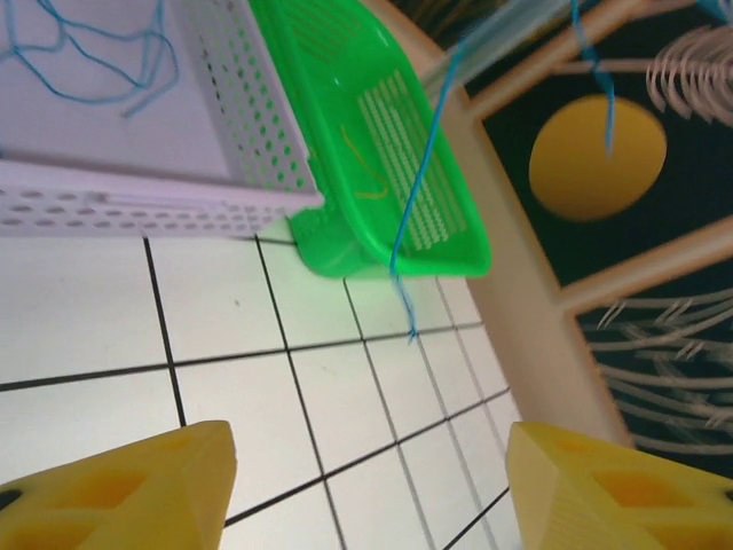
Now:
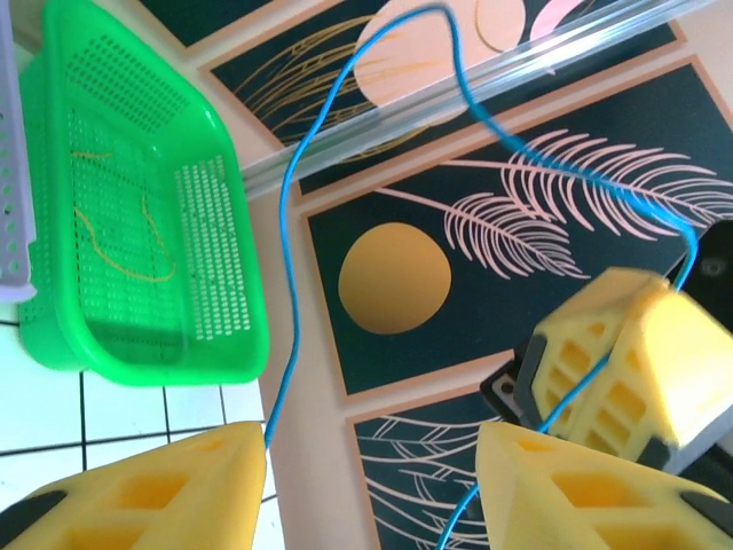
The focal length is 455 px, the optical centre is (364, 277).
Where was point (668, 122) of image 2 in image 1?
out of view
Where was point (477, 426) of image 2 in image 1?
[726, 295]
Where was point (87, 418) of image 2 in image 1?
[359, 319]
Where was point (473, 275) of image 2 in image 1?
[695, 134]
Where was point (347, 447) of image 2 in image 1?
[571, 340]
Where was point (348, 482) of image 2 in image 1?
[579, 373]
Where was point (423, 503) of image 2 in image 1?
[671, 382]
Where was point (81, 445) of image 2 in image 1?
[362, 341]
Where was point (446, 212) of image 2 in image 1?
[647, 70]
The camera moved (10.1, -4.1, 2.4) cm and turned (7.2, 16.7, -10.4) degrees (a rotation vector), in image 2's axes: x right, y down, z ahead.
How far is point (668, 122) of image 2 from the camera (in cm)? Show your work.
Same point in image 1: out of view, so can't triangulate
Depth by eye ≈ 61.9 cm
